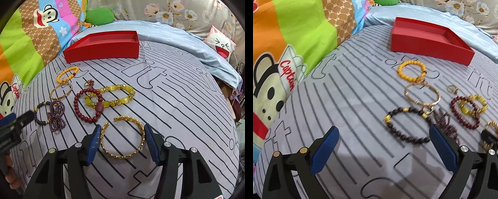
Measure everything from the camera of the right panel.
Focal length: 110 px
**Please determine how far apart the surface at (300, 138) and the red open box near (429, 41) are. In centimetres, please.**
About 32cm apart.

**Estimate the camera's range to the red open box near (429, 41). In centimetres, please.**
Roughly 22cm from the viewpoint.

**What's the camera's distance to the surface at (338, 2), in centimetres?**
Looks like 26cm.

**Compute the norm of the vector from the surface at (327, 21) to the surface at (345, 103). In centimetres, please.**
Best guess: 27cm.

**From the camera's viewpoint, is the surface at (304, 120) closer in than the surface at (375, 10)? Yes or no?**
Yes.

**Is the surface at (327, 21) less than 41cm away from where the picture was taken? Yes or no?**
Yes.

